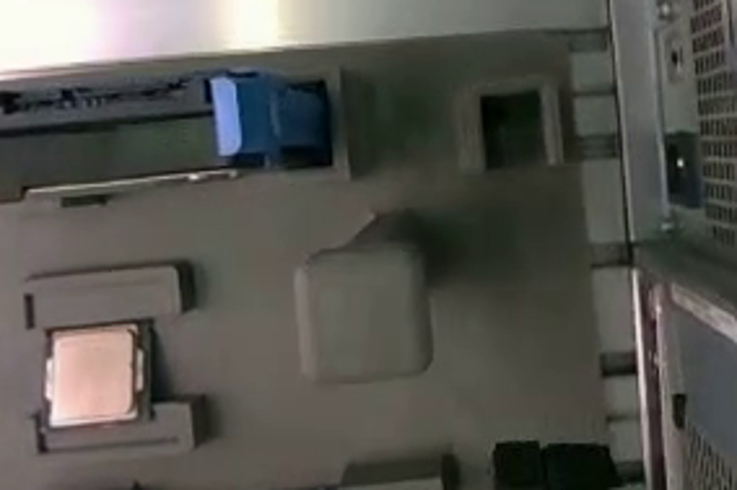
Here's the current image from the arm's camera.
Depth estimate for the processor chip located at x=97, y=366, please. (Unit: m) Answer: That's 0.356 m.
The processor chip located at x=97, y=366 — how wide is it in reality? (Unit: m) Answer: I'd put it at 0.034 m.
